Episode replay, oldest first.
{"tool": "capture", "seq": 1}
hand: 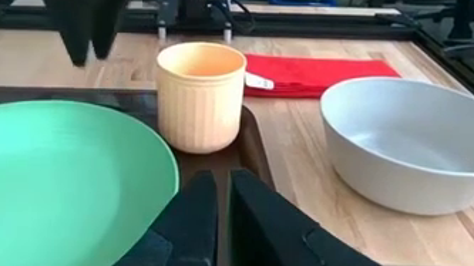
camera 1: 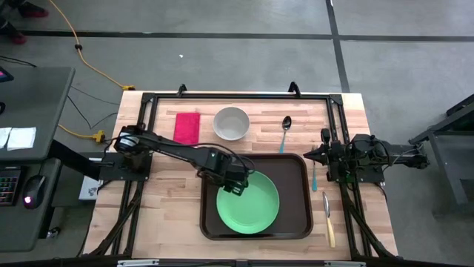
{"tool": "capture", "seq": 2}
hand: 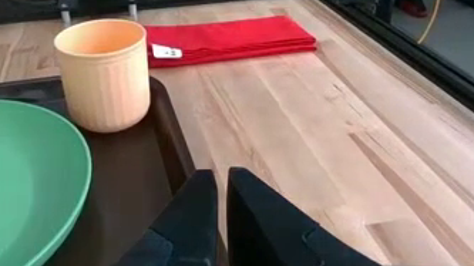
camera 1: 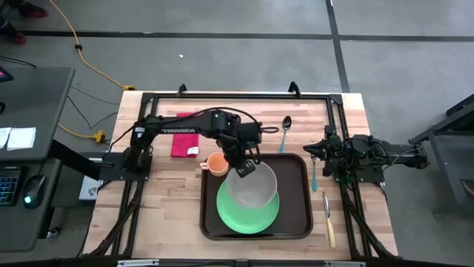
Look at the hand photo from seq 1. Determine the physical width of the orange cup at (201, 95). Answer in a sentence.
A gripper closing on the orange cup at (201, 95) needs an opening of about 8.1cm.
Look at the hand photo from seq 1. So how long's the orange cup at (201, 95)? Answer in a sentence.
The true length of the orange cup at (201, 95), not its pixel size, is 11.5cm.
